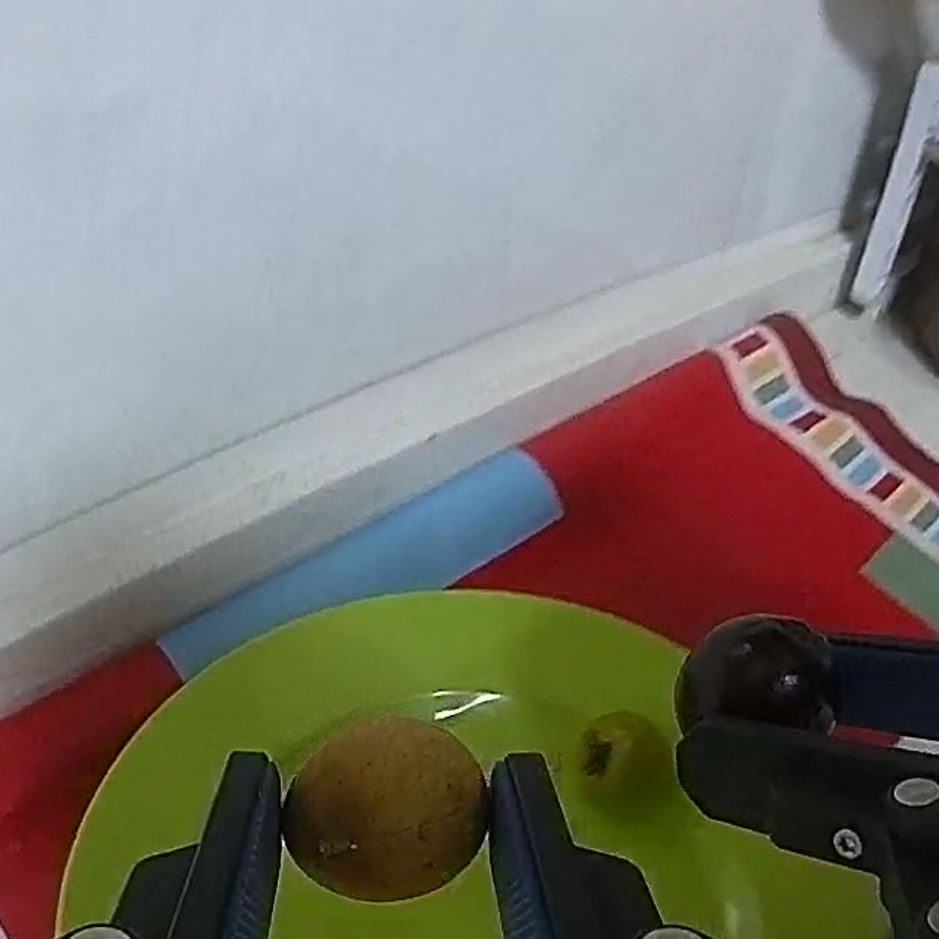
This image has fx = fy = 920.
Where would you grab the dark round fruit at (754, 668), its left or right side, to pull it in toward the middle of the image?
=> Left
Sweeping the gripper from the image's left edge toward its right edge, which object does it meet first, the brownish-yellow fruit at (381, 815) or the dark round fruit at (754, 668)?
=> The brownish-yellow fruit
